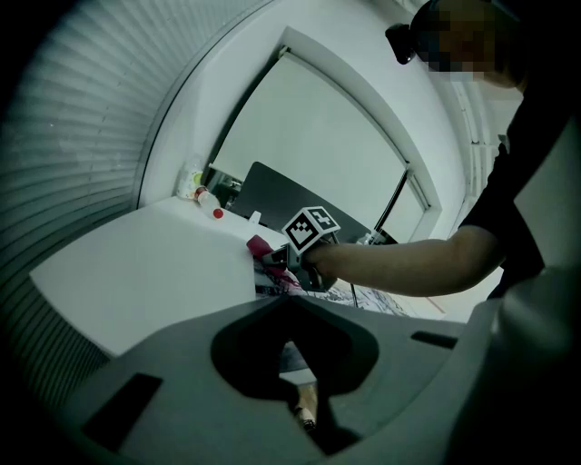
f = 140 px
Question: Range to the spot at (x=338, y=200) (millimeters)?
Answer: 896

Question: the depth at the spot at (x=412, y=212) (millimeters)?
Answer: 1270

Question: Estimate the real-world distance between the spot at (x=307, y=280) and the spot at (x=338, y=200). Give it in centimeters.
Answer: 75.3

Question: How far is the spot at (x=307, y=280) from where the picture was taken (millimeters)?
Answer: 274

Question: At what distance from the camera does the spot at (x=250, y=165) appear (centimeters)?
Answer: 68.1

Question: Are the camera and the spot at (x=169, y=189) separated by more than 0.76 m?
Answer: No.

